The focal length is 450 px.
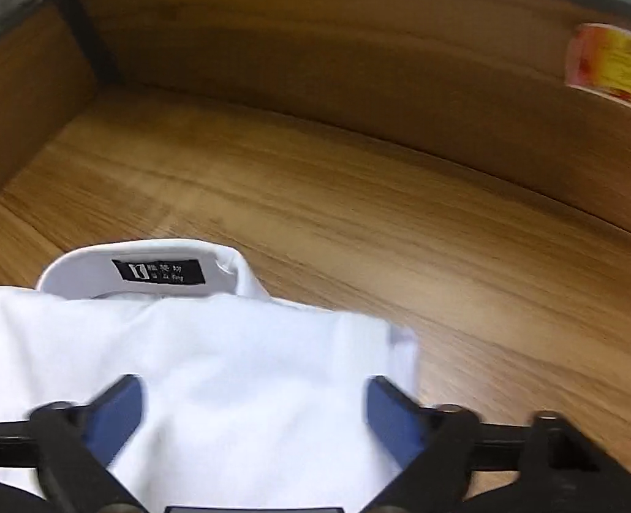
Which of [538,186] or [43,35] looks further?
[43,35]

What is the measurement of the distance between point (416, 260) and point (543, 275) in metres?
0.075

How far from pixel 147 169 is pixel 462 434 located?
1.089ft

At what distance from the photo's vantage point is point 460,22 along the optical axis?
215mm

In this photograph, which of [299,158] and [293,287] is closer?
[293,287]

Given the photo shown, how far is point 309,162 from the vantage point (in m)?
0.317

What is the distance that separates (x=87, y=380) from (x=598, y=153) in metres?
0.286

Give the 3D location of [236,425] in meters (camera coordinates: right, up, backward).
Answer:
(-0.026, -0.056, -0.143)

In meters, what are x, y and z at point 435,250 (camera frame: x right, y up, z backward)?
(0.070, 0.004, -0.257)

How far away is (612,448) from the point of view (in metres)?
0.173

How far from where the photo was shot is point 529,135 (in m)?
0.242

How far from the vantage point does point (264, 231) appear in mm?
288

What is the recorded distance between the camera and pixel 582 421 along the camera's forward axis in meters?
0.185

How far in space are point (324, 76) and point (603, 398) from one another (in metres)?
0.265

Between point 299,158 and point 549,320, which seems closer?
point 549,320

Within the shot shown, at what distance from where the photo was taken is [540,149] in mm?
244

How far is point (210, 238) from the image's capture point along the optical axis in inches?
11.55

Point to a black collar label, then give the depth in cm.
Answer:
[157,270], 25.0 cm
